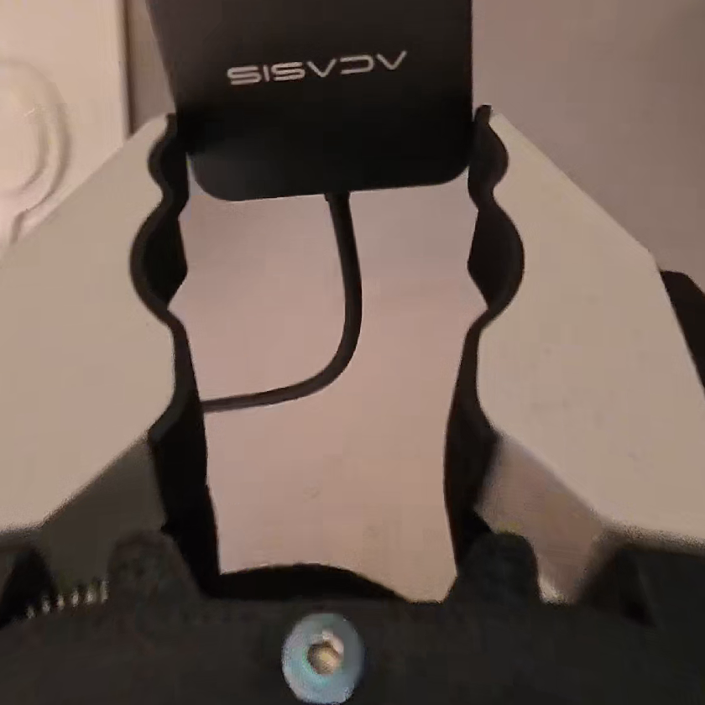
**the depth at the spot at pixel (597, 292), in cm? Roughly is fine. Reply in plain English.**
The distance between the lens and the spot at pixel (597, 292) is 9 cm.

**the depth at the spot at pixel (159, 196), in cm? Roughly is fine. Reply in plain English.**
The distance between the lens and the spot at pixel (159, 196) is 10 cm.

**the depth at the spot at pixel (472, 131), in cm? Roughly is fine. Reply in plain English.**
The distance between the lens and the spot at pixel (472, 131) is 13 cm.

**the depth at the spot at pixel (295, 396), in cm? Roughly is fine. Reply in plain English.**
The distance between the lens and the spot at pixel (295, 396) is 33 cm.

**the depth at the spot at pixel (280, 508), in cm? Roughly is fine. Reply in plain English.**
The distance between the lens and the spot at pixel (280, 508) is 39 cm.

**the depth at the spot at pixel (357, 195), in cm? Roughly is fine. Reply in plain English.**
The distance between the lens and the spot at pixel (357, 195) is 31 cm.

